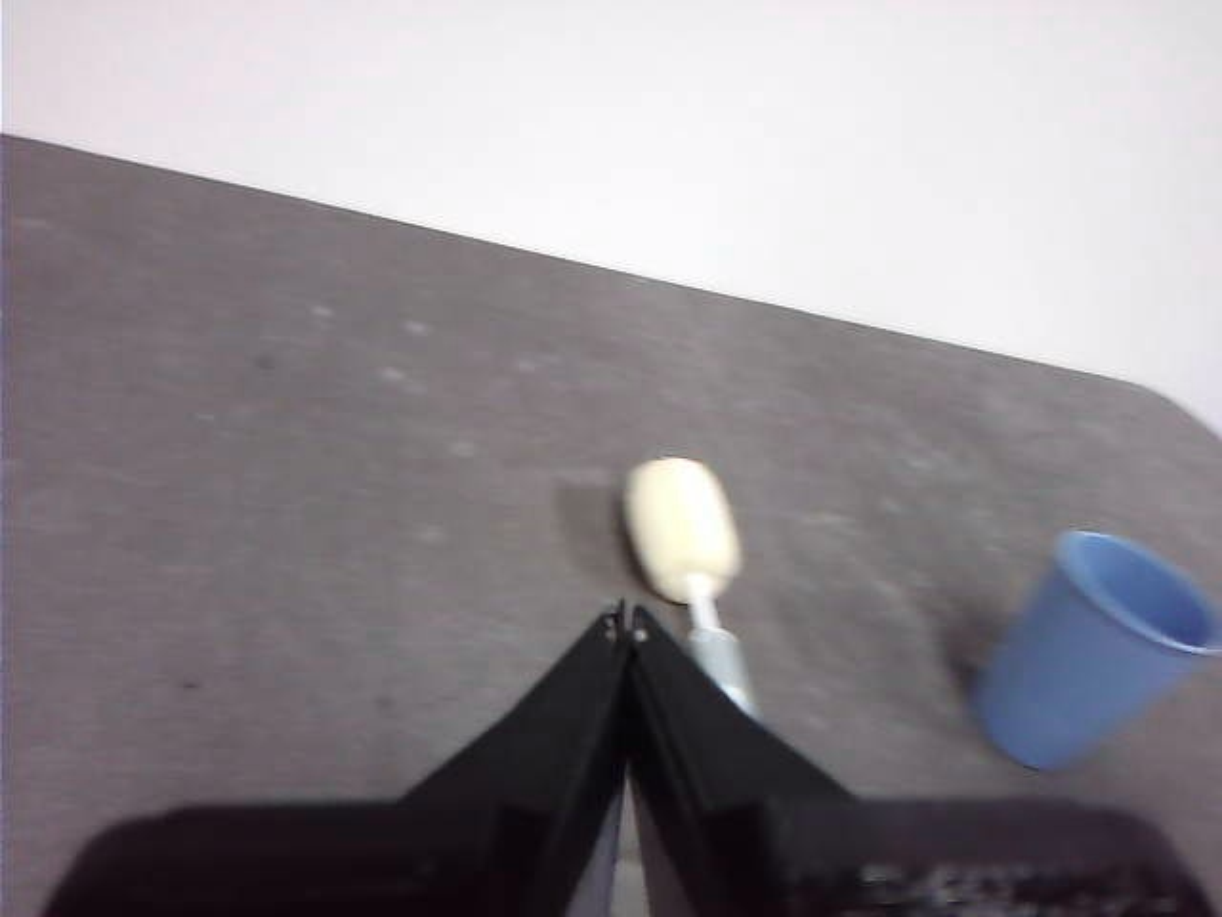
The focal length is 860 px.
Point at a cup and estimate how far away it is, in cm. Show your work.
Location: (1093, 648)
Endpoints: (977, 716), (1174, 568)
Apparent size = sqrt((1174 - 977)^2 + (716 - 568)^2) = 246 px
Real size ≈ 12.3 cm
Depth = focal length * real size / apparent size = 860 * 12.3 / 246 = 43.0 cm
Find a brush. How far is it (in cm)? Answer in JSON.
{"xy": [686, 537], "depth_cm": 44.6}
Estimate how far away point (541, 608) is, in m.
0.422
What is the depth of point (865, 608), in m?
0.513
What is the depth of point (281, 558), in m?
0.394
